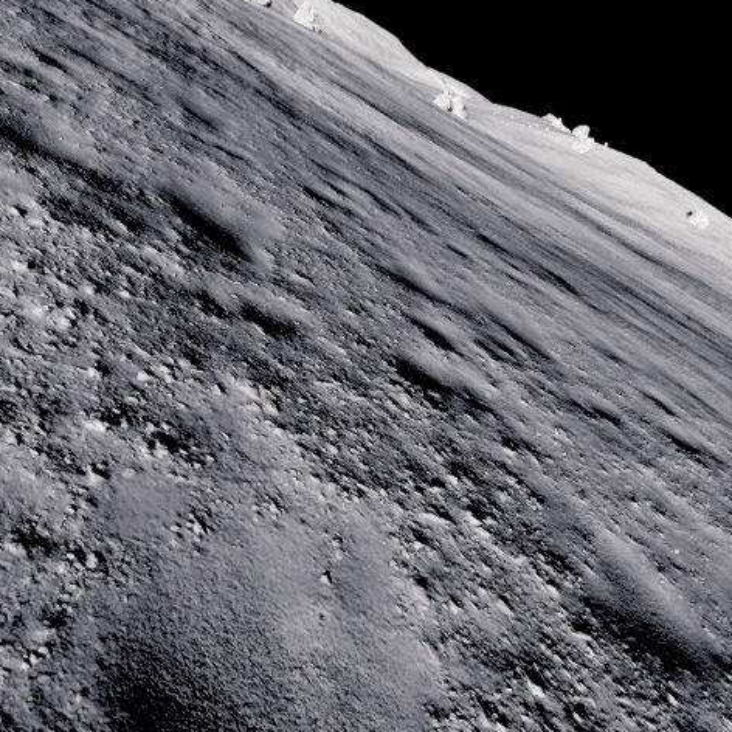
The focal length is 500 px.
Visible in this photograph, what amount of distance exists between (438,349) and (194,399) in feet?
8.95

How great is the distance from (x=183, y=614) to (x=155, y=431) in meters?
0.85

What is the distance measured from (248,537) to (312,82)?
23639 millimetres

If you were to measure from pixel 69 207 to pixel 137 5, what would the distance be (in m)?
15.3

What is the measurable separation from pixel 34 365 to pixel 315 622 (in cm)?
166

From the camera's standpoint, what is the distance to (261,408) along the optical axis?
9.20ft

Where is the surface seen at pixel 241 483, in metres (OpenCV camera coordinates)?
(-0.57, 0.53, 2.32)

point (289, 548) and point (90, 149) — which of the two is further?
point (90, 149)

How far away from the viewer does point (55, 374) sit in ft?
7.43

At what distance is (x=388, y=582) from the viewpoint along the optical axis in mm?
2308

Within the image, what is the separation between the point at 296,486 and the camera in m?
2.48

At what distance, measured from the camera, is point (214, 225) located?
4467 mm

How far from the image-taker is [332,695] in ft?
5.91

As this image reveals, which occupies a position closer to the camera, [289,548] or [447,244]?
[289,548]

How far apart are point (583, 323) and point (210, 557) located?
8453 mm

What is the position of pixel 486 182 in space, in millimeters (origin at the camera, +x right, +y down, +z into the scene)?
(5588, -8593, 22575)

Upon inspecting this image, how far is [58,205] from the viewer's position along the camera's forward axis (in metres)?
3.41

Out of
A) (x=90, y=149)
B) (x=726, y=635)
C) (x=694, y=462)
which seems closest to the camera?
(x=726, y=635)

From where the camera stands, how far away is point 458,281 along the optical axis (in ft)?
23.6

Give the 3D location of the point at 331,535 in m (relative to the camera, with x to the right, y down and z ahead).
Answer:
(-0.16, 0.78, 2.35)

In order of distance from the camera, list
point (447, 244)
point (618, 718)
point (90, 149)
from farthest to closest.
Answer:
point (447, 244) > point (90, 149) > point (618, 718)

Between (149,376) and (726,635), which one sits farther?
(726,635)

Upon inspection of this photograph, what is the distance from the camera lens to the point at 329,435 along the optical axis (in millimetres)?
2929
